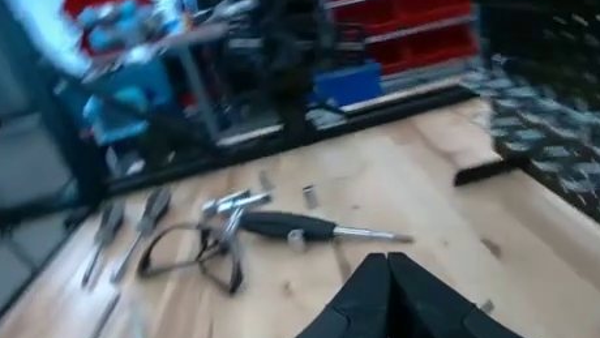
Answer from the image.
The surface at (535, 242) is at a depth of 339 mm.
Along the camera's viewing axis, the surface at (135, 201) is 713 mm out.
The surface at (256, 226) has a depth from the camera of 472 mm.
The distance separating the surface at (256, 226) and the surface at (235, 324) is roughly 133 mm.
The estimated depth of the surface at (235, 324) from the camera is 359 mm.
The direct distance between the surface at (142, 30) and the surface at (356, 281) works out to 2966 mm.
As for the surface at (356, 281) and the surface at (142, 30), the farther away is the surface at (142, 30).
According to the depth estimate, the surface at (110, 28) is 2749 mm from the camera.
